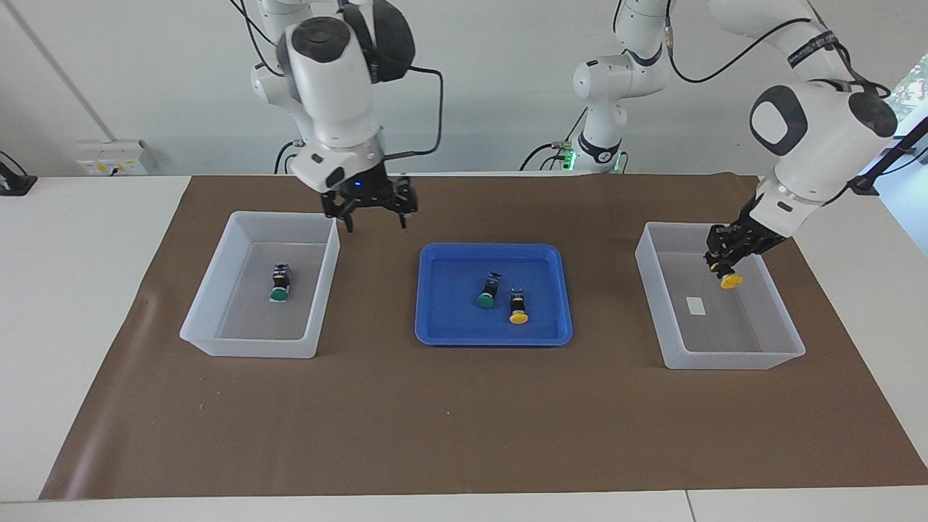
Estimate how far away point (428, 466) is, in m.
0.805
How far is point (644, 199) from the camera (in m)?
1.201
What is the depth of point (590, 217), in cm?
116.1
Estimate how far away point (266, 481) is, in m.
0.786
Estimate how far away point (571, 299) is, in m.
1.009
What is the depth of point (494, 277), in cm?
100.9
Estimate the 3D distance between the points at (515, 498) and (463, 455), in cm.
11.5
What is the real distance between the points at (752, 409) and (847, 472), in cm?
17.6
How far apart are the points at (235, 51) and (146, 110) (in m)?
0.504
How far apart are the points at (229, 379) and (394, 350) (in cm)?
33.0
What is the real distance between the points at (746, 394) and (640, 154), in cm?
139.7
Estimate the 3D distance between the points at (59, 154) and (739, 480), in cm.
258.9
